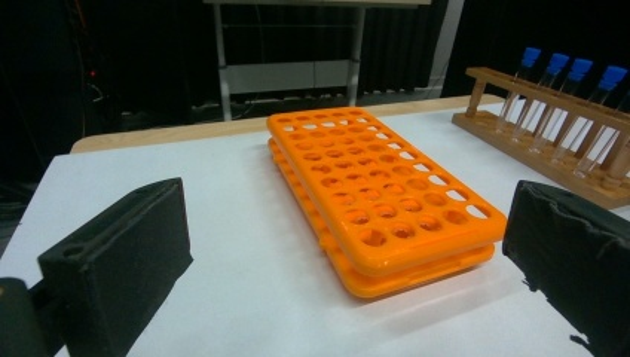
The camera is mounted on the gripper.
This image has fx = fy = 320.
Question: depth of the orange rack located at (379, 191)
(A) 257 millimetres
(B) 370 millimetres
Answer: A

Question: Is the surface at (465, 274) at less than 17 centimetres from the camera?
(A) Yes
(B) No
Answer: B

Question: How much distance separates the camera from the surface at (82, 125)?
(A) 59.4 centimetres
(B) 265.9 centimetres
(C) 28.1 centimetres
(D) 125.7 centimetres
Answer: D

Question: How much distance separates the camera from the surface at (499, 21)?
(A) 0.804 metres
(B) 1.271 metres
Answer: B

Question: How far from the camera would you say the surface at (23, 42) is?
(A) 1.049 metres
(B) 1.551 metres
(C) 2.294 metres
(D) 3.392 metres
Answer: A

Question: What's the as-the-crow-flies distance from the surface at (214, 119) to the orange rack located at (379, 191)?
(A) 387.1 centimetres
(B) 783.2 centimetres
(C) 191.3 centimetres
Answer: C

